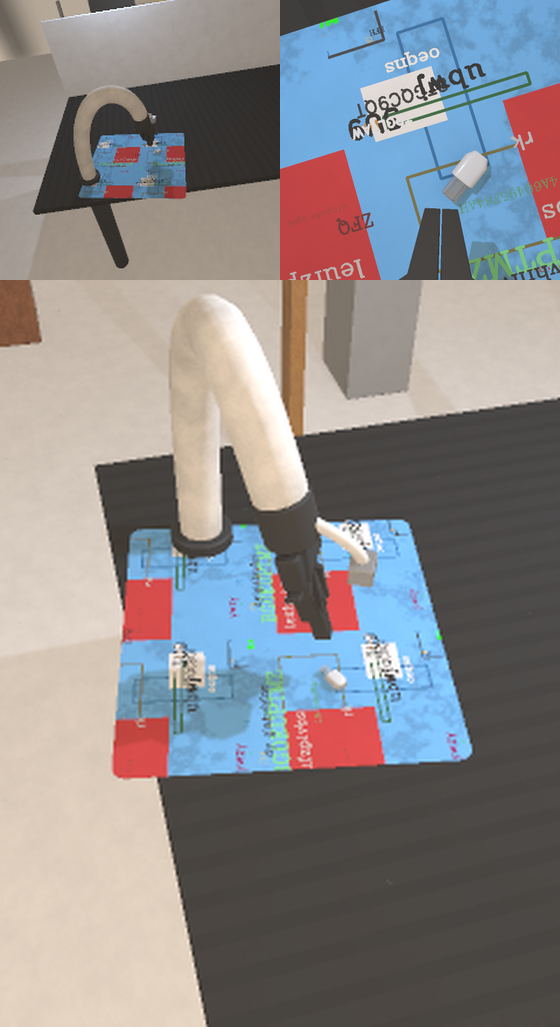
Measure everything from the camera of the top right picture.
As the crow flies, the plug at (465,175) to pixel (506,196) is 4 cm.
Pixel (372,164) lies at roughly 17 cm from the camera.
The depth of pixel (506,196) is 15 cm.
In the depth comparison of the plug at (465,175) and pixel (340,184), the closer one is the plug at (465,175).
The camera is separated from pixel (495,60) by 16 cm.
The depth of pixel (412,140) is 16 cm.
